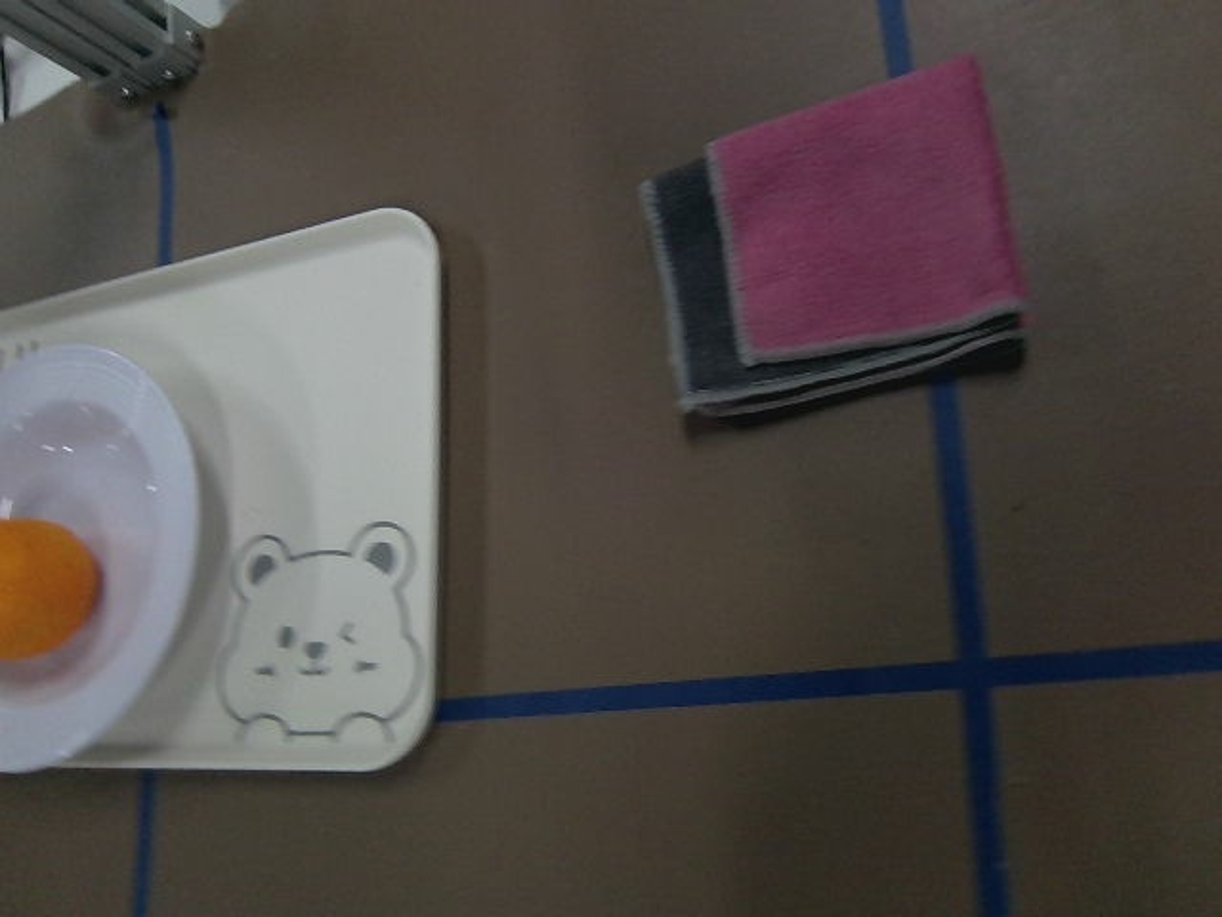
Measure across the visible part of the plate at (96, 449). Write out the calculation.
Physical size ≈ 20.0 cm
Edges: (99, 348), (99, 736)
Size in the image = 736 - 348 = 388 px
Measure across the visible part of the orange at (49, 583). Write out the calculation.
Physical size ≈ 6.7 cm
Edges: (49, 522), (49, 650)
Size in the image = 650 - 522 = 128 px
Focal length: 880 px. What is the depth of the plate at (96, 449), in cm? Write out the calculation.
Depth = focal length · physical size / size in the image = 880 · 20.0 / 388 = 45.4 cm
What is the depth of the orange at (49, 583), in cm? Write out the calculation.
Depth = focal length · physical size / size in the image = 880 · 6.7 / 128 = 46.1 cm
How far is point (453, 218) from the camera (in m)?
0.43
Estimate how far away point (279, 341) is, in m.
0.46
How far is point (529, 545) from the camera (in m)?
0.39
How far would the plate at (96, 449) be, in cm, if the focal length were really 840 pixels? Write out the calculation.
Depth = focal length · physical size / size in the image = 840 · 20.0 / 388 = 43.3 cm
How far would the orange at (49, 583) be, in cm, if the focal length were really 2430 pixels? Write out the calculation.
Depth = focal length · physical size / size in the image = 2430 · 6.7 / 128 = 127.2 cm
